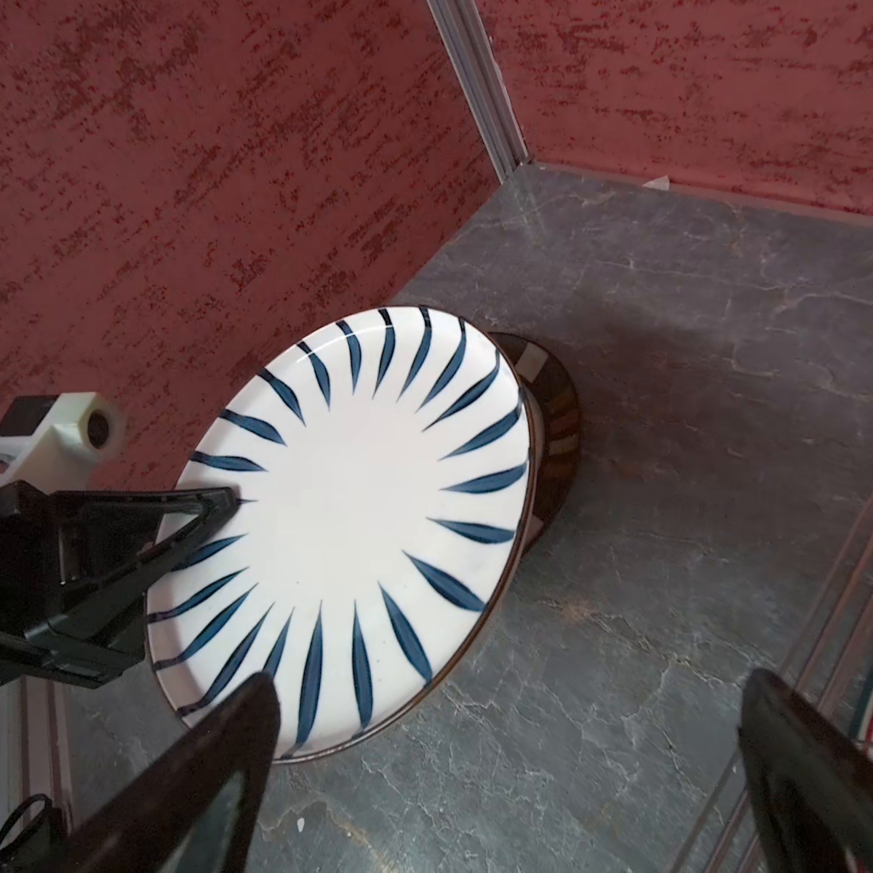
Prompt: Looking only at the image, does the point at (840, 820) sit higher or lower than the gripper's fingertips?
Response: In the image, the point at (840, 820) appears lower than the gripper's fingertips.

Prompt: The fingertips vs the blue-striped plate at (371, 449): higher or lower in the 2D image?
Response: In the 2D image, the fingertips appear lower than the blue-striped plate at (371, 449).

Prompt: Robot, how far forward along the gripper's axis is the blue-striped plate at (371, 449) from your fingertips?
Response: Still 15.6 centimetres.

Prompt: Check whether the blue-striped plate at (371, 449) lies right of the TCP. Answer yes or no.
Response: No.

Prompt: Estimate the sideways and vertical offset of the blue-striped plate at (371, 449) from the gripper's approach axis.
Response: It's 6.3 centimetres left and 3.6 centimetres down.

